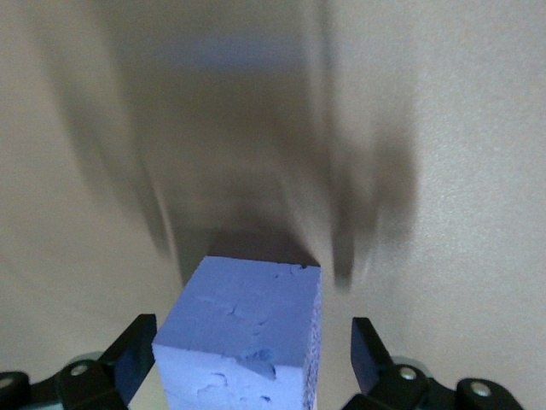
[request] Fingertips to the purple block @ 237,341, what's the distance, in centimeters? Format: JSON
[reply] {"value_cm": 4.3}
